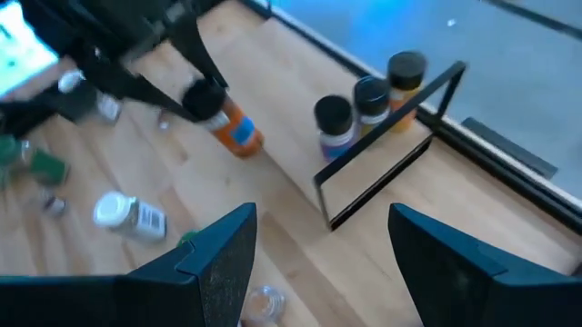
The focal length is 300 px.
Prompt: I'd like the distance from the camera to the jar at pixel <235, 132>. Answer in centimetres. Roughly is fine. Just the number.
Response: 34

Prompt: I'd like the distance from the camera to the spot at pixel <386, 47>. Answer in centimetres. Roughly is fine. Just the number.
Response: 165

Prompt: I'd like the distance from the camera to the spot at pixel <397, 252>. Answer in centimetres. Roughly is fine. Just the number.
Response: 10

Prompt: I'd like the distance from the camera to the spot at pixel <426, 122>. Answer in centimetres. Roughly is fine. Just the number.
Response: 43

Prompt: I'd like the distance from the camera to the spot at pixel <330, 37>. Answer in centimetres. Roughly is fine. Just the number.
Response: 178

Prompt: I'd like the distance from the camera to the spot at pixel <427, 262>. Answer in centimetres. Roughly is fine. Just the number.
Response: 8

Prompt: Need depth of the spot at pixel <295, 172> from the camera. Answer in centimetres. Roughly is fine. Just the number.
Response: 44

